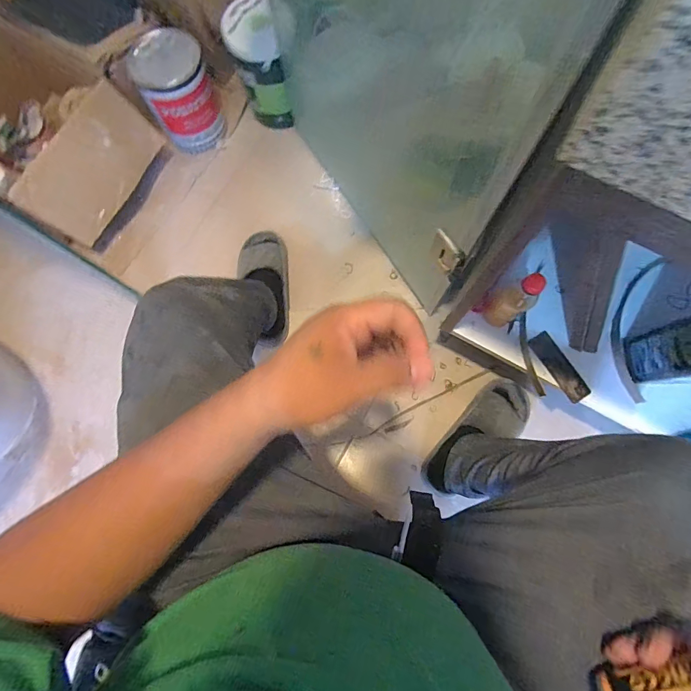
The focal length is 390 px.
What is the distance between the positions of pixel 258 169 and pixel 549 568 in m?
1.06

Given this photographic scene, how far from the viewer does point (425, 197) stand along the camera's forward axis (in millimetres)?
932

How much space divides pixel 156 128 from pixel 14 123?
1.335 feet

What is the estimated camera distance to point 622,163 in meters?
0.24

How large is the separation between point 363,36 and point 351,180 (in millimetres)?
302

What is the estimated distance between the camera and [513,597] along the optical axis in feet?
1.15

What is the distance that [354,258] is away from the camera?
0.98 m

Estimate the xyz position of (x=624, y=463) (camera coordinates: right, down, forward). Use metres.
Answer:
(0.282, 0.119, 0.397)

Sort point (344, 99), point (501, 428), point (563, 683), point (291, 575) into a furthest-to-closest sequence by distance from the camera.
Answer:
point (344, 99) → point (501, 428) → point (563, 683) → point (291, 575)

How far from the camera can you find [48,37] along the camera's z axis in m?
1.02

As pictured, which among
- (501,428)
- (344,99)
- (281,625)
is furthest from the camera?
(344,99)

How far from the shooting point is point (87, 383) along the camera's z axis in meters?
0.94

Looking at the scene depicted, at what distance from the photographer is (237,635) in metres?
0.25

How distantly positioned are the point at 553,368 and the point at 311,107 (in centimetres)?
84.4

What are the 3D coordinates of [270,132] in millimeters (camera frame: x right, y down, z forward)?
(-201, -572, 1055)

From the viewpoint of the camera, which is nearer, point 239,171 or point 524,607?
point 524,607

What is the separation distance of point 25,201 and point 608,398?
1.23m

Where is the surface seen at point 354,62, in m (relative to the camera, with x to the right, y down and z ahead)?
(0.020, -0.664, 0.923)

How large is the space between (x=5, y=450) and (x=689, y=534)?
119.4 centimetres

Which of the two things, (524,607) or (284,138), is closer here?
(524,607)

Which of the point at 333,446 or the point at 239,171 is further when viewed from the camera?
the point at 239,171

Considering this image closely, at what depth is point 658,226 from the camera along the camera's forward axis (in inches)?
28.77

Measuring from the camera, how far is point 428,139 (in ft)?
3.00
